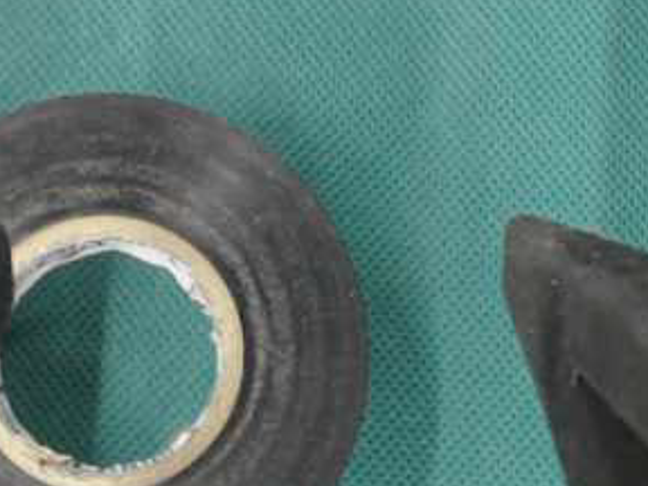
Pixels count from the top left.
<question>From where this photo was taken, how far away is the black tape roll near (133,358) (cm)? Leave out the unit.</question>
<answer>21.2</answer>
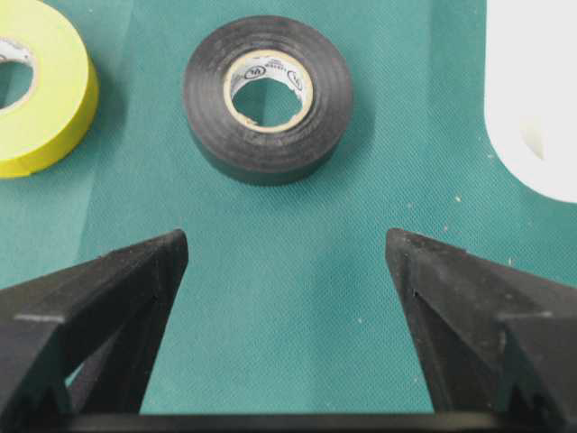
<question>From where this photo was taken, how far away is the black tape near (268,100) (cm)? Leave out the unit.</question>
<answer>26.0</answer>
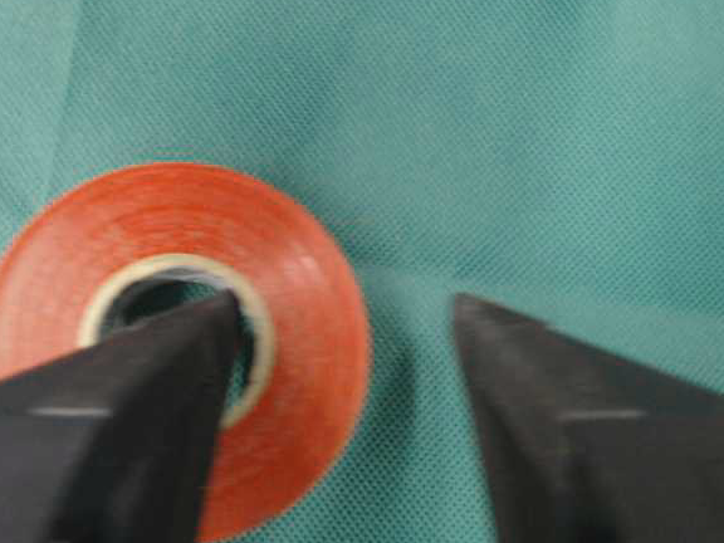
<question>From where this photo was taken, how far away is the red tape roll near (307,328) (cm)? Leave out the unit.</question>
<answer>14.8</answer>
